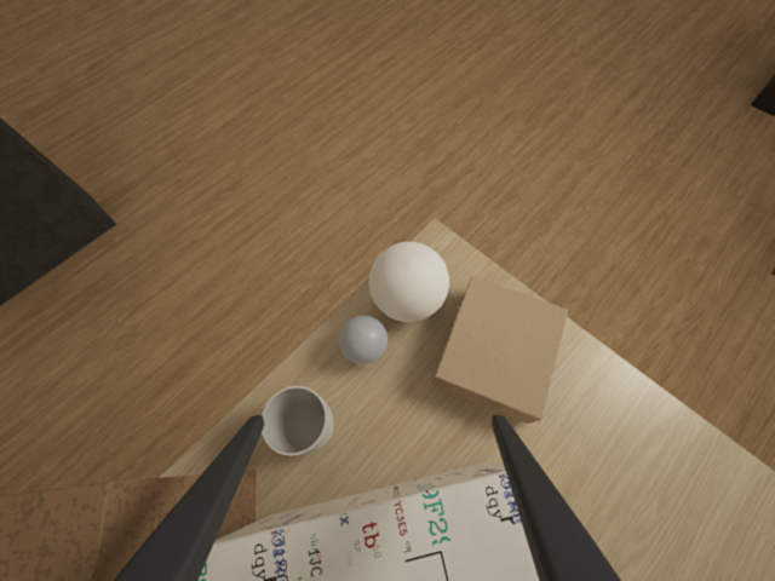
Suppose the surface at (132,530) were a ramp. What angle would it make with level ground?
Approximately 90 degrees
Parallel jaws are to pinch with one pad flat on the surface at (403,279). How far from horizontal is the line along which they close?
Approximately 67 degrees
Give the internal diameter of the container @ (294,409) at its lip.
Approximately 1.7 inches
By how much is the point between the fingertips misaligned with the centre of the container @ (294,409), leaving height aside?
Approximately 2.4 inches
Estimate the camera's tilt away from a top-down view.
Approximately 24 degrees
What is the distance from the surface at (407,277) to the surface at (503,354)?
Approximately 3.7 inches
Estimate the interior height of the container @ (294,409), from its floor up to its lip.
Approximately 1.8 inches
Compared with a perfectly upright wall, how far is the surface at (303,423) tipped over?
Approximately 90 degrees
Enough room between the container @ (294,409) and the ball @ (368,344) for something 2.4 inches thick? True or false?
False
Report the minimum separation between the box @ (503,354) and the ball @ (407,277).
Approximately 0.5 inches
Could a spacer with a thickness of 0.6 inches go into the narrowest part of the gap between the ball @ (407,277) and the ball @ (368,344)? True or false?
False
